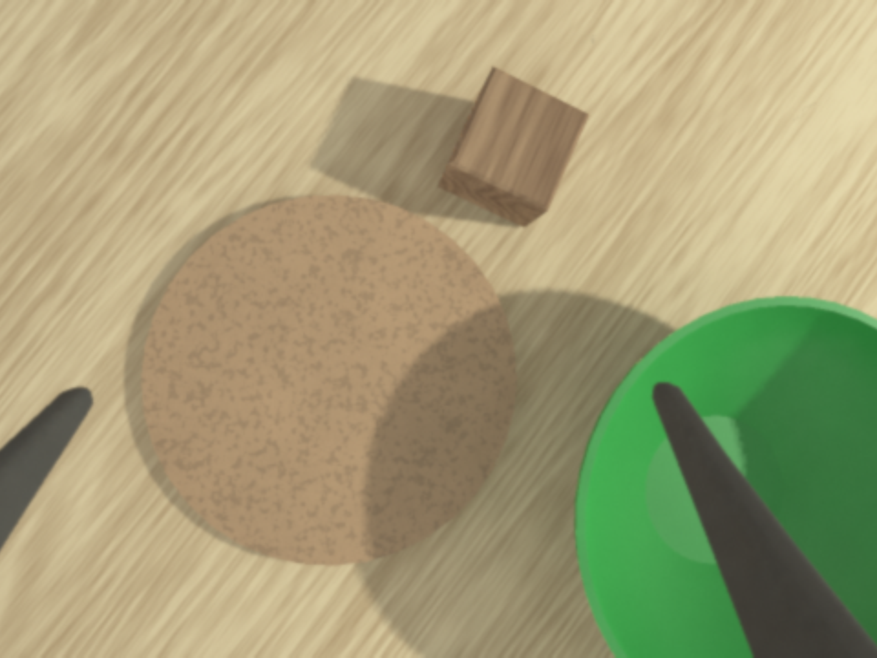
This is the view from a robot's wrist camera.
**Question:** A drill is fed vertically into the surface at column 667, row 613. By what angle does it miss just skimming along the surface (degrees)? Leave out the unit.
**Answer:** 45

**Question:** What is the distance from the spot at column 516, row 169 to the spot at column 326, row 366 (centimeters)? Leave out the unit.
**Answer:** 7.3

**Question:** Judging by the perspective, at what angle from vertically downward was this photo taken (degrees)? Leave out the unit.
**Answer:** 7

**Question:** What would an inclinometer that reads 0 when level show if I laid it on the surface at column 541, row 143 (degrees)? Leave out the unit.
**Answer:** 0

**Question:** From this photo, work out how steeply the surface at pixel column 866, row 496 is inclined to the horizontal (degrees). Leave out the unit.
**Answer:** 45

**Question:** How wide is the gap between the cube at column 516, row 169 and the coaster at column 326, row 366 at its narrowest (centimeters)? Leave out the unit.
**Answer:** 1.1

